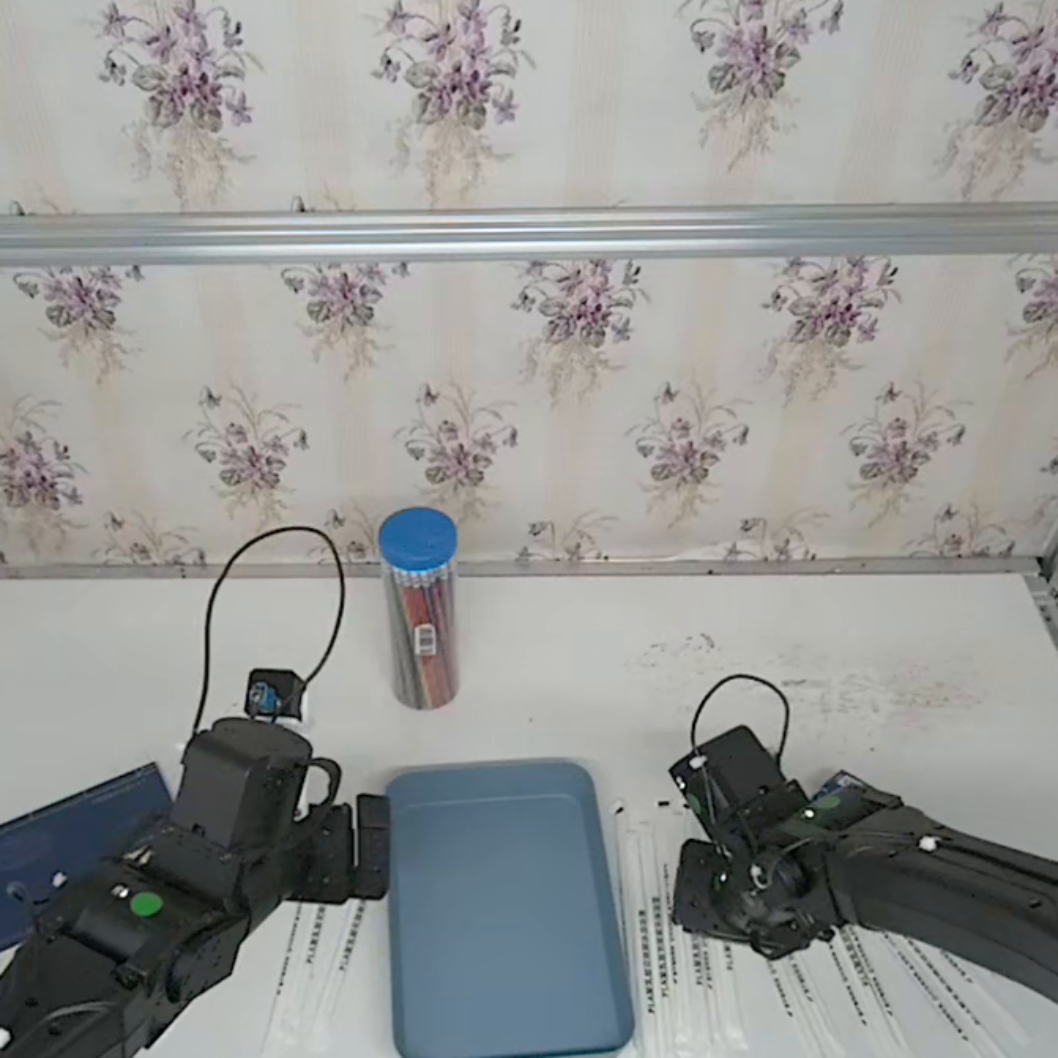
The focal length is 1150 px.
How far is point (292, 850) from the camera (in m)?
0.702
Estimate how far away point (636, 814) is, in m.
1.037
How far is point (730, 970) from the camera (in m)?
0.940
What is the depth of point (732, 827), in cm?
76.3
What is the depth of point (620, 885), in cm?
98.7
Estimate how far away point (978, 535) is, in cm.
126.8
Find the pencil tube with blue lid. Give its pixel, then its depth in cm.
(420, 546), 97.8 cm
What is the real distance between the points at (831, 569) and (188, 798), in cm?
86.5
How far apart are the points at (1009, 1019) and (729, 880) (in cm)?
30.5
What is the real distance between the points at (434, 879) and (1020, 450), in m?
0.740
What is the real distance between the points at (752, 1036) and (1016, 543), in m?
0.680
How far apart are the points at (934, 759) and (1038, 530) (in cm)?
33.5
